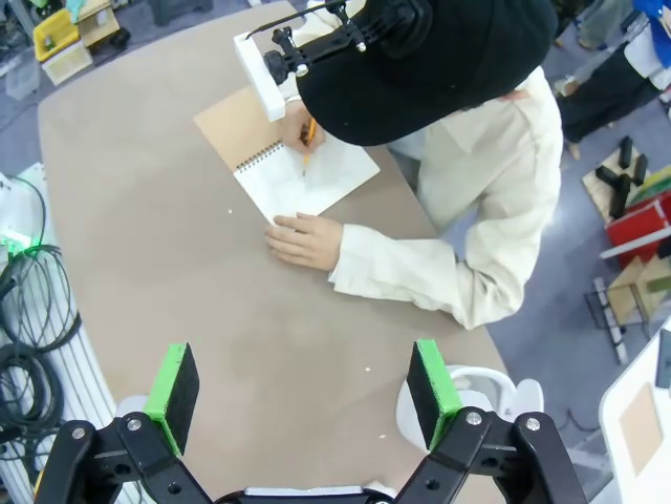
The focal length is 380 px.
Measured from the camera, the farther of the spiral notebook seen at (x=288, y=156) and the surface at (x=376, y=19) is the spiral notebook seen at (x=288, y=156).
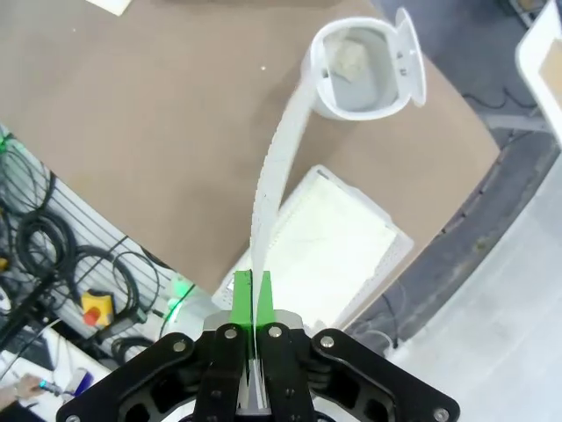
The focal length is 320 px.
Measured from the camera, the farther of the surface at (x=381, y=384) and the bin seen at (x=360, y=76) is the bin seen at (x=360, y=76).
